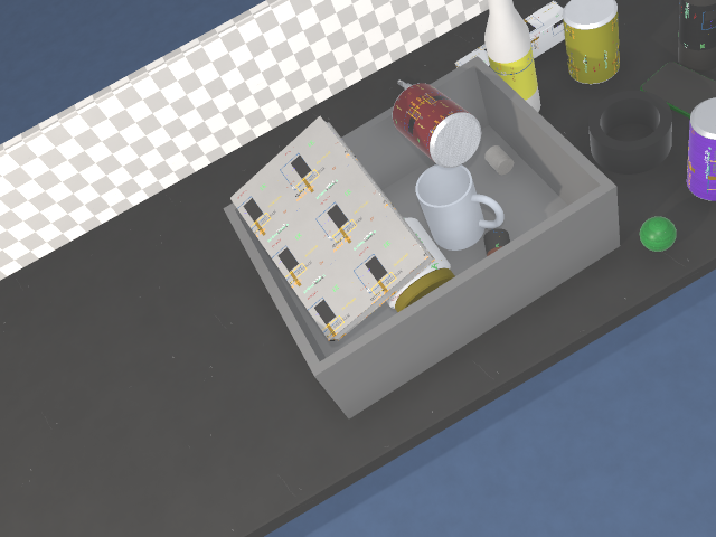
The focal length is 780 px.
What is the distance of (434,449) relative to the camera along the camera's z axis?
1869 millimetres

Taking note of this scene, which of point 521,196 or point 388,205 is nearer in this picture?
point 388,205

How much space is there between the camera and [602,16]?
40.65 inches

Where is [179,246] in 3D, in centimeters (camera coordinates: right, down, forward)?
(-26.9, -3.3, 119.0)

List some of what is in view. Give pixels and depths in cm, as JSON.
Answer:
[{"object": "cylinder", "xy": [499, 160], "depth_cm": 105.5}, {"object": "can", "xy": [436, 125], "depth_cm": 93.3}, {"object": "mug", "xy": [458, 216], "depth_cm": 96.9}]

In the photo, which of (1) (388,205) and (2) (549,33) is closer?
(1) (388,205)

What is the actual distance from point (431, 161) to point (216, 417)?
0.467m

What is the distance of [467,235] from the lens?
3.291 feet

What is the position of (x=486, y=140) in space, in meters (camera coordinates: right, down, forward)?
(0.186, -0.186, 1.117)

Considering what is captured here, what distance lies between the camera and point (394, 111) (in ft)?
3.317

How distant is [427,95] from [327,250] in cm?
24.4

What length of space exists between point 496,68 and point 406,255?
13.50 inches

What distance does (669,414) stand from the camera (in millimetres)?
1737

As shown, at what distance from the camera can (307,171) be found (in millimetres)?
927

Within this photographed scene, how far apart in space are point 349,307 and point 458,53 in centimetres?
55.4

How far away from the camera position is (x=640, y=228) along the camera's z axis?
96.1cm

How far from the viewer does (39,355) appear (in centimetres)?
115.4

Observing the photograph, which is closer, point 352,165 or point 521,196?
point 352,165
